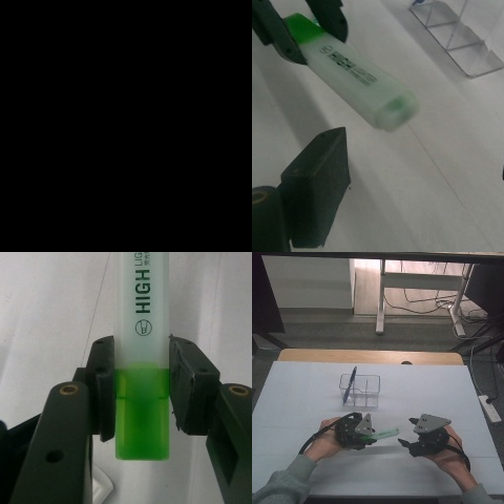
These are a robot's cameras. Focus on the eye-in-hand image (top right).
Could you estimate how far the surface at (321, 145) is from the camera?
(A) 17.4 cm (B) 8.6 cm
B
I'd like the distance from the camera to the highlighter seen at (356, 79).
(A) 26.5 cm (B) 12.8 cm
B
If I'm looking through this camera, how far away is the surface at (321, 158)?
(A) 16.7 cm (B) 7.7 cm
B
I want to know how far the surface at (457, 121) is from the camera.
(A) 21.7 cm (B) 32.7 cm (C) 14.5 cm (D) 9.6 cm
A
